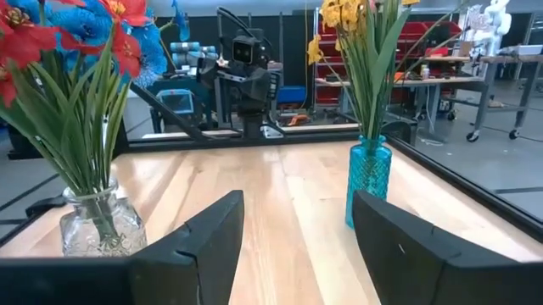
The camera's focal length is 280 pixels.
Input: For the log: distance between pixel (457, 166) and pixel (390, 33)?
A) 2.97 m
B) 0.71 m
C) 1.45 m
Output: A
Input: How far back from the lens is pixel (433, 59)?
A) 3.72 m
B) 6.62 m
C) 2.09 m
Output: A
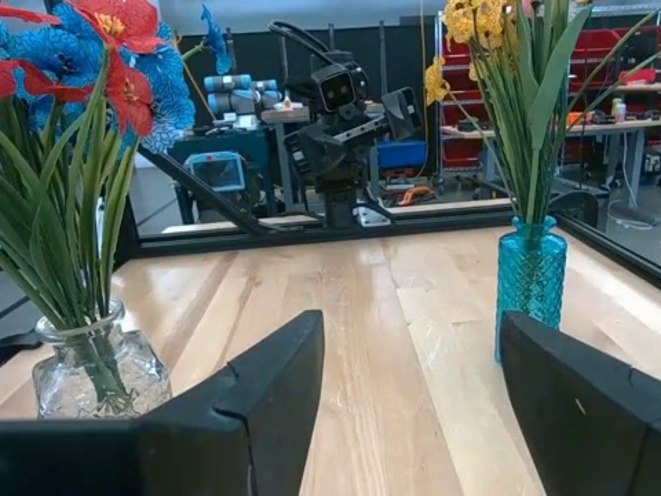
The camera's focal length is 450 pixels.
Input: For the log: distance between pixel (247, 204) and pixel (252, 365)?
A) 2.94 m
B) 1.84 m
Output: A
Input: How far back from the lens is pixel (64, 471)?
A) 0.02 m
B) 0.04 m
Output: B
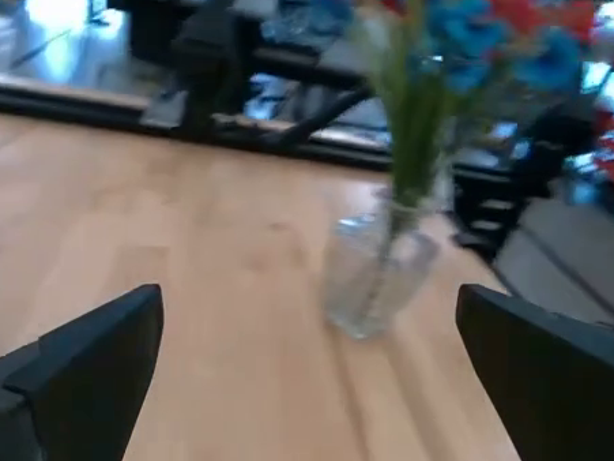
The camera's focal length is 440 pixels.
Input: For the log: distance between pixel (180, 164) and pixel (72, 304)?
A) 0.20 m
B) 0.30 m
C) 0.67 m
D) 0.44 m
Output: B
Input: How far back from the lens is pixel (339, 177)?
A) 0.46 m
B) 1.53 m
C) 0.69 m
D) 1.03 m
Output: C
